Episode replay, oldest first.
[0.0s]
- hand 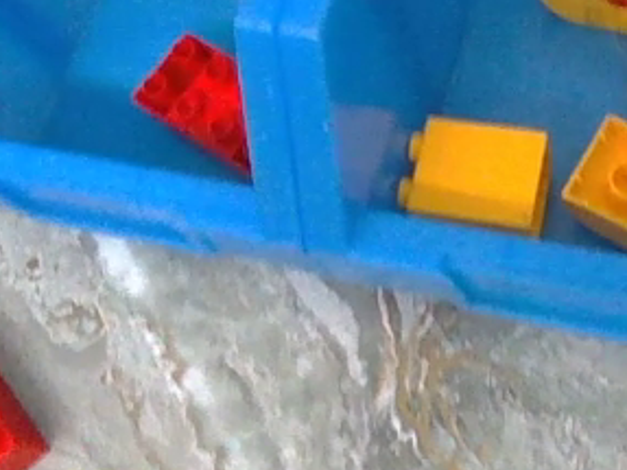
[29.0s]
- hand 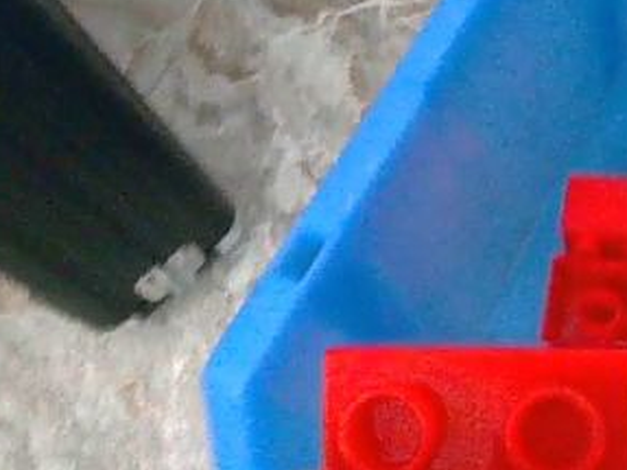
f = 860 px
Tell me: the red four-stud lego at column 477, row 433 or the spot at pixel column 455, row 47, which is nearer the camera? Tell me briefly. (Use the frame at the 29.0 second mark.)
That's the red four-stud lego at column 477, row 433.

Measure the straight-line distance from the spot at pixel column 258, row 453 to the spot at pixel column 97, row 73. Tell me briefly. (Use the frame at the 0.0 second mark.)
Around 0.163m.

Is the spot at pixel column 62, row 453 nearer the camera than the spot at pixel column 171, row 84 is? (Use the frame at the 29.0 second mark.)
Yes

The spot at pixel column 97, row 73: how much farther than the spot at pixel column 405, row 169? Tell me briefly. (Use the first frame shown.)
Around 0.078m, I think.

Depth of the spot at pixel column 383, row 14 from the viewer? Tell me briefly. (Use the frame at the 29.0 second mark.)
Roughly 0.360m.

